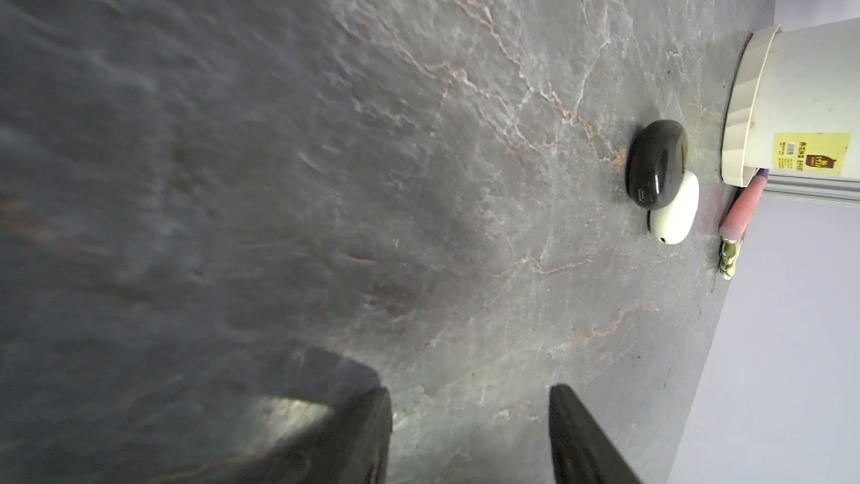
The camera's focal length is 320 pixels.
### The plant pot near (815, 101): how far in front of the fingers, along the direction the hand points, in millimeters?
246 mm

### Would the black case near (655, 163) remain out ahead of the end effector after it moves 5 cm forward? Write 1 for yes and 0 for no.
1

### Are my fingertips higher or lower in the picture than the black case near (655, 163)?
Lower

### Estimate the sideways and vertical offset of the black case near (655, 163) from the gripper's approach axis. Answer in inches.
Right: 4.2 in, up: 1.5 in

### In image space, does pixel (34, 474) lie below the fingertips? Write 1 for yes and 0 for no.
1

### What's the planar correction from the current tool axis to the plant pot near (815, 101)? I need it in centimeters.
Right: 32.5 cm, up: 5.1 cm

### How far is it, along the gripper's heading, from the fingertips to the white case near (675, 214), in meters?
0.135 m

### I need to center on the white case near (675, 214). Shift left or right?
Right

